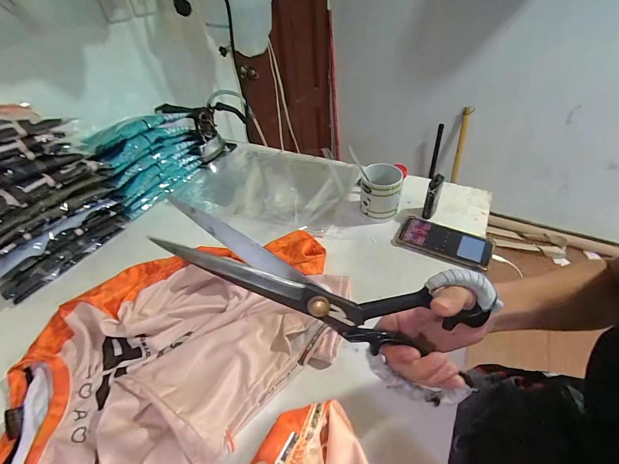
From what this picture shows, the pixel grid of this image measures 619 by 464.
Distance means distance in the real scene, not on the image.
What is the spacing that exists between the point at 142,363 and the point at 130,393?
0.050 meters

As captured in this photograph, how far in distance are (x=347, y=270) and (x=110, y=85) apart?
734mm

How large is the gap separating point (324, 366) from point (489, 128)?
5.419 feet

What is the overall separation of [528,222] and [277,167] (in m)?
1.604

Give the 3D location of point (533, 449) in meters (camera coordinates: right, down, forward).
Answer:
(0.234, 0.227, 0.314)

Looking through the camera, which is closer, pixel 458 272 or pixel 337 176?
pixel 458 272

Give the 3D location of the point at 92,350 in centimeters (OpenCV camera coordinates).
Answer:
(-34.2, 18.7, 47.2)

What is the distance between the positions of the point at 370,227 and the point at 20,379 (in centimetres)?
61.5

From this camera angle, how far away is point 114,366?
450mm

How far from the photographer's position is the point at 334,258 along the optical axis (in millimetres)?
562

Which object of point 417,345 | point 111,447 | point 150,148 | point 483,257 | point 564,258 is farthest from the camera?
point 564,258

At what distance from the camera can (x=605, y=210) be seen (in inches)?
62.92

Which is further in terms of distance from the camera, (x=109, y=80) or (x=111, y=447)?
(x=109, y=80)

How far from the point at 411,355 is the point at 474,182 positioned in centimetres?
175.4

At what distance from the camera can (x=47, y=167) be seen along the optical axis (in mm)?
529

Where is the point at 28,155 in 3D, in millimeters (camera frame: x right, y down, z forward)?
(-479, -131, 512)

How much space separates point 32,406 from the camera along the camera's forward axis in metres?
0.405

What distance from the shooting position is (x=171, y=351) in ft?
1.473

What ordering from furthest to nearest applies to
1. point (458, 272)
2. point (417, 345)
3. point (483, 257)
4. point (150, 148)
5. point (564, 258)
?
point (564, 258), point (150, 148), point (483, 257), point (417, 345), point (458, 272)

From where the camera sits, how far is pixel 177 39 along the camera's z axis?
2.608ft

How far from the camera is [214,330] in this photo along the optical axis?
1.539 feet

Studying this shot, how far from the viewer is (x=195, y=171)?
80.2 centimetres

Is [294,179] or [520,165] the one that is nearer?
[294,179]
